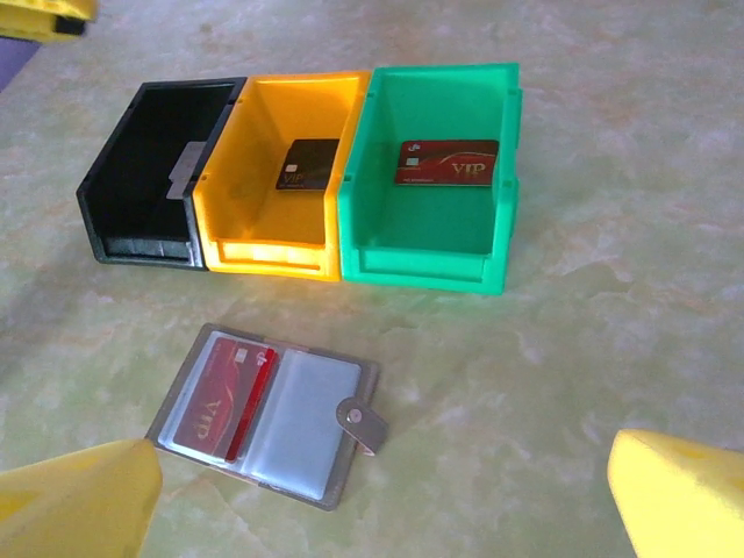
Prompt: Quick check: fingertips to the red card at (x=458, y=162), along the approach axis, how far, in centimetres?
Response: approx. 34.7 centimetres

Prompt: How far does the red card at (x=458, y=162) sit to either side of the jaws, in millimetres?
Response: 73 millimetres right

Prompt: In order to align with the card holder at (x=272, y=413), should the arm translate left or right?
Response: left

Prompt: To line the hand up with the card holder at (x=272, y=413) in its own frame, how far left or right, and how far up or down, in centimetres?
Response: 7.7 centimetres left, then 15.6 centimetres down

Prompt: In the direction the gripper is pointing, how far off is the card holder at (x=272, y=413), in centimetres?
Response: approx. 19.1 centimetres

